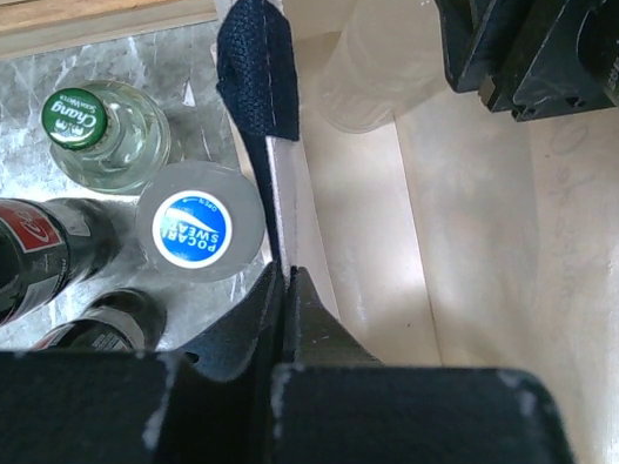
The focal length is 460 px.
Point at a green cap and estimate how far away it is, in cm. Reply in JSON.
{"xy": [73, 116], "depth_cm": 19.8}
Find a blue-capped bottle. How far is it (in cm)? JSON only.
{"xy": [201, 220], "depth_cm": 17.1}
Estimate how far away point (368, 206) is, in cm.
39.7
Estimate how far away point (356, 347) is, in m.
0.083
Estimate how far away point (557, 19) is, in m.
0.118
